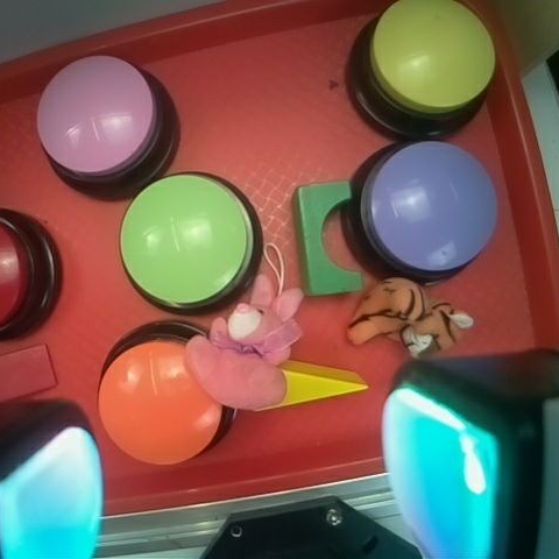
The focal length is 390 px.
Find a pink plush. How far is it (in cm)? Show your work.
Position in the image: (235, 363)
Edge pixels: (211, 394), (294, 315)
Apparent size = √((294 − 211)² + (394 − 315)²) = 115 px
True size ≈ 5.9 cm
Distance = focal length × true size / apparent size = 390 × 5.9 / 115 = 20.0 cm
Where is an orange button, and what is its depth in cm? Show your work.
Position in the image: (158, 414)
Edge pixels: (122, 353), (189, 458)
Apparent size = √((189 − 122)² + (458 − 353)²) = 125 px
True size ≈ 6.8 cm
Distance = focal length × true size / apparent size = 390 × 6.8 / 125 = 21.2 cm
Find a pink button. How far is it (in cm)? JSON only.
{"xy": [96, 107], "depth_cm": 21.0}
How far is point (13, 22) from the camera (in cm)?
20.7
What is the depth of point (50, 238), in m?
0.241
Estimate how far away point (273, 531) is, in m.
0.221
